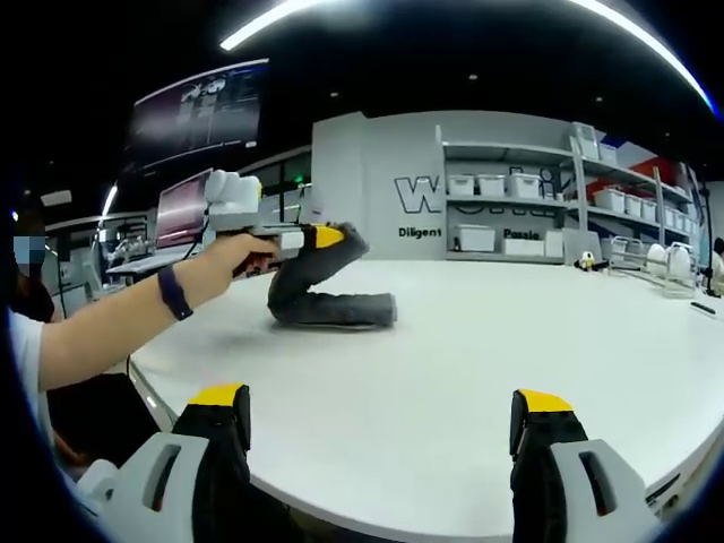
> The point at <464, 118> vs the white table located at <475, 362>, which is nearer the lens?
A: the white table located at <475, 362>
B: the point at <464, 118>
A
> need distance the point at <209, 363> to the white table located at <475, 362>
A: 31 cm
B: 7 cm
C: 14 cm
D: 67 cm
A
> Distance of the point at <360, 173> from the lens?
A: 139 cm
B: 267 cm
B
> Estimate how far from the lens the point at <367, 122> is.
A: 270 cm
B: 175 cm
A
